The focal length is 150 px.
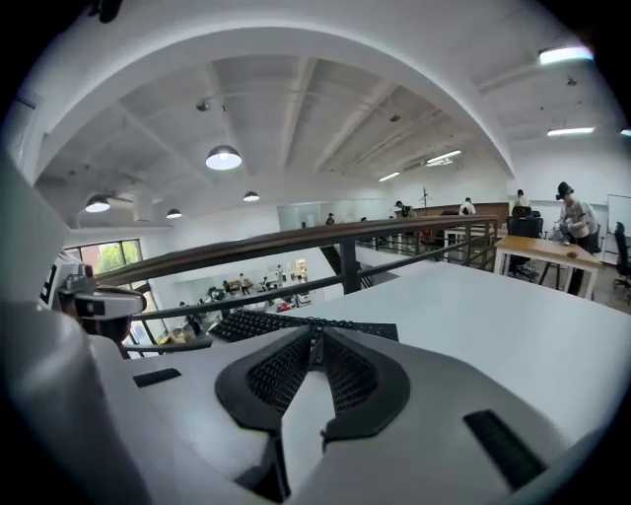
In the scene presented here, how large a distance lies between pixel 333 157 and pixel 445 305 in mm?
5261

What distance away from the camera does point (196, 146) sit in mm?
2465

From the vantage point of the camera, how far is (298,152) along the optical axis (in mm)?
4075

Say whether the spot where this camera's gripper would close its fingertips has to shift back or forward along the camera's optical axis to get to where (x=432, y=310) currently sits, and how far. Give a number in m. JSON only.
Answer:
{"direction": "forward", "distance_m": 0.184}

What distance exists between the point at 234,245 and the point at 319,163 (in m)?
5.203

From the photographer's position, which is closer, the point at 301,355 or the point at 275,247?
the point at 301,355

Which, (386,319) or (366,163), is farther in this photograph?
(366,163)

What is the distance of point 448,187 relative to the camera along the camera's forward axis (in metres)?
3.626

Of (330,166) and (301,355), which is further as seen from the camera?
(330,166)

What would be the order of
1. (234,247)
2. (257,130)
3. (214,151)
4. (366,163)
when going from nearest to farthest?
(234,247) → (214,151) → (257,130) → (366,163)

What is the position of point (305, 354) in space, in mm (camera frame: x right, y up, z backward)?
(-8, -75, -98)

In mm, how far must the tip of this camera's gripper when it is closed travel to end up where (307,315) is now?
298

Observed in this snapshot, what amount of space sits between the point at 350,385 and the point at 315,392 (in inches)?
5.64

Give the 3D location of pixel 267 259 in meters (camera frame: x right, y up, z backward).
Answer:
(-1.719, -0.226, -5.101)

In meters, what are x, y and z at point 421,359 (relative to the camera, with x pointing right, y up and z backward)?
(0.052, -0.053, -0.055)

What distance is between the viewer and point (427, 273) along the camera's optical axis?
1.575 ft

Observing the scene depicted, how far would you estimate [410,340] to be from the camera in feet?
0.741

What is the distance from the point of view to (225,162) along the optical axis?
1.756 meters

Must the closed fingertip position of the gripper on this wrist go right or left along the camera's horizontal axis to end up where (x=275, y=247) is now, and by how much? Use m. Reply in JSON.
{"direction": "left", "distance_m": 0.116}

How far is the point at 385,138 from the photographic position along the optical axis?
3.278 m

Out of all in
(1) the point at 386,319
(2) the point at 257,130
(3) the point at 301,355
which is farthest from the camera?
(2) the point at 257,130

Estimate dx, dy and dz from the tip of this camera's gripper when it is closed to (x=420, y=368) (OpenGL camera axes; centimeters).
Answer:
(5.5, 0.1, 5.7)

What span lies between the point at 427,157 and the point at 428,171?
21.86 inches

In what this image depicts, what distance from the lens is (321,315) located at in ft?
1.212

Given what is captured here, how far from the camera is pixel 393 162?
4.466 metres

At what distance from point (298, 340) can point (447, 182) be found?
5990mm
